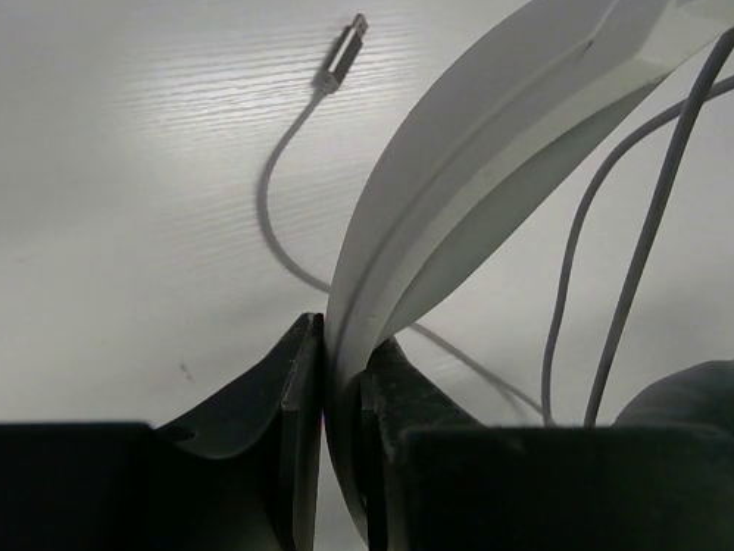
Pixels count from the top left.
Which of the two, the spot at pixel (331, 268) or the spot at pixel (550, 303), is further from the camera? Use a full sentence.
In this photo, of the spot at pixel (331, 268) and the spot at pixel (550, 303), the more distant one is the spot at pixel (550, 303).
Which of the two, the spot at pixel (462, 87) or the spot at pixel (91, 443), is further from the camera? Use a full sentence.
In this photo, of the spot at pixel (462, 87) and the spot at pixel (91, 443), the more distant one is the spot at pixel (462, 87).
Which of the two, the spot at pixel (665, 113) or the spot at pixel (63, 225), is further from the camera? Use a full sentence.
In this photo, of the spot at pixel (665, 113) and the spot at pixel (63, 225), the more distant one is the spot at pixel (665, 113).
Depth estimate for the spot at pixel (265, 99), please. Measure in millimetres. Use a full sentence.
The camera is separated from the spot at pixel (265, 99) by 338 millimeters.
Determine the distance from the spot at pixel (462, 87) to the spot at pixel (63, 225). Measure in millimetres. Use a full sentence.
In the real scene, the spot at pixel (462, 87) and the spot at pixel (63, 225) are separated by 267 millimeters, point to point.
